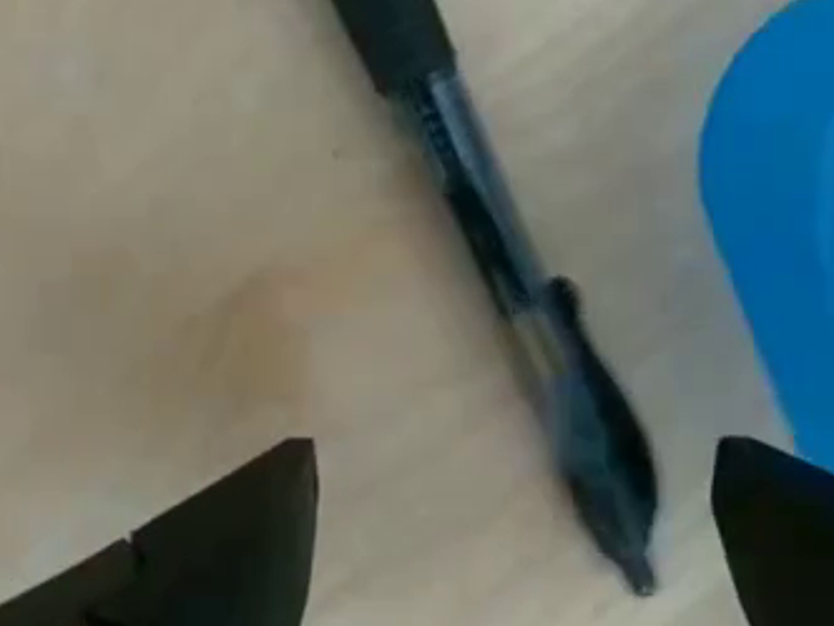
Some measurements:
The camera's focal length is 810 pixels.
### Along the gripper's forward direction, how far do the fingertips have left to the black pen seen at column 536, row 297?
1.0 cm

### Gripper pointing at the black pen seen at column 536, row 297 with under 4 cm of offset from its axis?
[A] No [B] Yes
[B] Yes

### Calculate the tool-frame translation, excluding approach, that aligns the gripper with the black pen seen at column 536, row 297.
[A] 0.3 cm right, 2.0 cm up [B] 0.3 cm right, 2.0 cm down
[A] 0.3 cm right, 2.0 cm up

